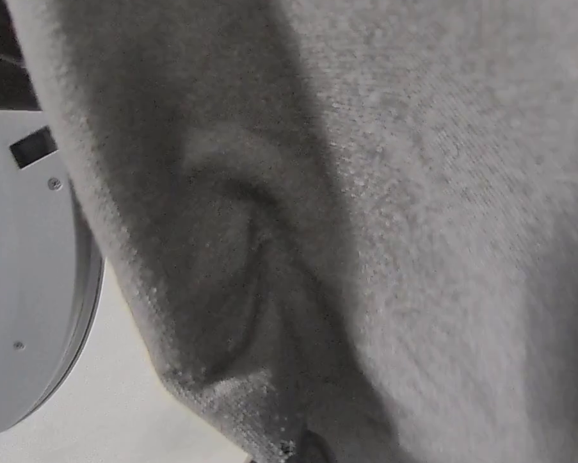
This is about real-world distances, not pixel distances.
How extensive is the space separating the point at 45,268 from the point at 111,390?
0.487 metres

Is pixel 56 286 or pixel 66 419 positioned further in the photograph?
pixel 66 419

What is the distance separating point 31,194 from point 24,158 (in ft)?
0.077

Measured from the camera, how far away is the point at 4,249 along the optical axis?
0.181 meters

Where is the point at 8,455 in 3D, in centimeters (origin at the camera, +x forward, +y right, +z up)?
(43.8, -55.2, -42.9)

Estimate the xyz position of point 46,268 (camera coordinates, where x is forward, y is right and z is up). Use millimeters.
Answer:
(196, -167, -23)

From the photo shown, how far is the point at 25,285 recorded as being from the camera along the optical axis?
0.193 meters

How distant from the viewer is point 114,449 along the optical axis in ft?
1.427

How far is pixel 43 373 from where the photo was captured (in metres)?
0.214

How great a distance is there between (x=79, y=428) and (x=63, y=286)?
1.576 feet

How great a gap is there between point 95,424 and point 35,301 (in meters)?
0.447

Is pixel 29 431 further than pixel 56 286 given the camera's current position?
Yes

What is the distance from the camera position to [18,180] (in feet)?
0.575

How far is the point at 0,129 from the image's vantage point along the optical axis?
16.3 cm

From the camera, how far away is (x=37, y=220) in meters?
0.186

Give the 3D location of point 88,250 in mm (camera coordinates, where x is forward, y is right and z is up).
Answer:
(214, -142, -12)

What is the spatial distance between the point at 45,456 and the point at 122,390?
0.195 metres

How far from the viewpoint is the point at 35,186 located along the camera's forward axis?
18.1cm

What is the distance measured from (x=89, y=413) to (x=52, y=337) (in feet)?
1.458

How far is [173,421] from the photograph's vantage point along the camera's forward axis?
0.471 m
